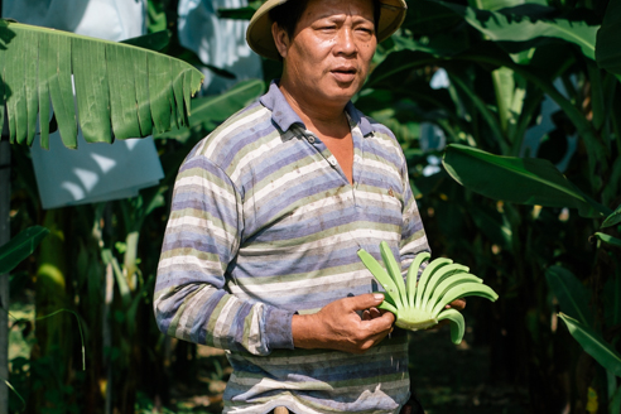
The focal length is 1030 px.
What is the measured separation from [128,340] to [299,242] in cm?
416

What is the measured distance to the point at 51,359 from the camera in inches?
209

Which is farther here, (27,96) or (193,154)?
(27,96)

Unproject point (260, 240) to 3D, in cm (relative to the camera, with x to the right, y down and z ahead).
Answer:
(-10, 7, 211)

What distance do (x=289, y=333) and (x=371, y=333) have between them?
6.2 inches

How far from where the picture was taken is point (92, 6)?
383 cm

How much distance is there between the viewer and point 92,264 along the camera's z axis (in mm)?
5684

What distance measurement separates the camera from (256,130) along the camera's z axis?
2140 millimetres

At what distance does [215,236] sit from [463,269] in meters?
0.53

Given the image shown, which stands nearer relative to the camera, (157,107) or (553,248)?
(157,107)

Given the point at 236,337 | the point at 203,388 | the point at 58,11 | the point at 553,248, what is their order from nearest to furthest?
the point at 236,337, the point at 58,11, the point at 553,248, the point at 203,388

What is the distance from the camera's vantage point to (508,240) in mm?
5663

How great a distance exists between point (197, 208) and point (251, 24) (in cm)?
45

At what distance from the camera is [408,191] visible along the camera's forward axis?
236 centimetres

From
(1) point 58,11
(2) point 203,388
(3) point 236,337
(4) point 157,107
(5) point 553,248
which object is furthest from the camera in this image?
(2) point 203,388

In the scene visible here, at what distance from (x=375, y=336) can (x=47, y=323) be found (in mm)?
3972

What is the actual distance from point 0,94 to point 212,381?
259 inches

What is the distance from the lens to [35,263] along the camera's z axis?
19.4 ft

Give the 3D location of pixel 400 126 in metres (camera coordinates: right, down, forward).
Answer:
(1.01, -0.89, 11.49)

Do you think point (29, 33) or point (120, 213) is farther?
point (120, 213)

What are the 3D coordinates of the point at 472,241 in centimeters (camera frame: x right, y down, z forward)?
(132, 28, 838)

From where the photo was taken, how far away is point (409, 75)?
4.76 m

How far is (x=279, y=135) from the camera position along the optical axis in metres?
2.15
